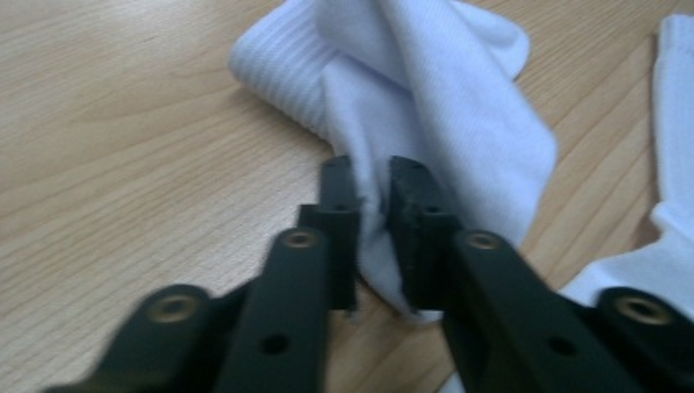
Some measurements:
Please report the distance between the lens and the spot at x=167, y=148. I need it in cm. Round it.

11 cm.

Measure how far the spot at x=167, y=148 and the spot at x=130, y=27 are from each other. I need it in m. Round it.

0.05 m.

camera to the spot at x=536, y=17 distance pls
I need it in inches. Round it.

6 in.

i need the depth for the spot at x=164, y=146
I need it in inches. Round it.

4 in.

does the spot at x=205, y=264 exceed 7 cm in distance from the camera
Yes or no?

Yes.

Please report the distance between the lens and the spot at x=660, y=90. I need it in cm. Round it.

14 cm.

